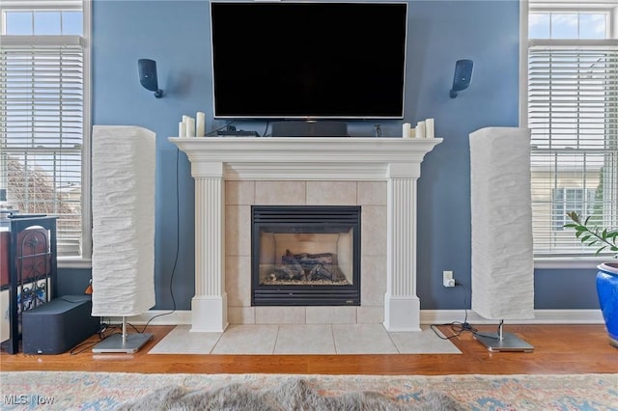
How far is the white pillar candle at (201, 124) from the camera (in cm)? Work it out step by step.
Edges: (200, 111), (200, 137)
Real size: about 17.9 cm
Size in pixels = 137 - 111 = 26 px
Focal length: about 320 px
Depth = focal length * real size / size in pixels = 320 * 17.9 / 26 = 220.3 cm
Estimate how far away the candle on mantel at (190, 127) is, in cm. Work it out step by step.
Edges: (190, 116), (191, 137)
Real size: about 14.2 cm
Size in pixels = sqrt((191 - 190)^2 + (137 - 116)^2) = 21 px
Depth = focal length * real size / size in pixels = 320 * 14.2 / 21 = 216.4 cm
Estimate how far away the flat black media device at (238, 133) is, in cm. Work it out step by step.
Edges: (216, 133), (258, 133)
Real size: about 29.6 cm
Size in pixels = 258 - 216 = 42 px
Depth = focal length * real size / size in pixels = 320 * 29.6 / 42 = 225.5 cm
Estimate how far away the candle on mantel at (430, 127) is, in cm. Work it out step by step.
Edges: (429, 118), (430, 138)
Real size: about 14.0 cm
Size in pixels = sqrt((430 - 429)^2 + (138 - 118)^2) = 20 px
Depth = focal length * real size / size in pixels = 320 * 14.0 / 20 = 224.0 cm
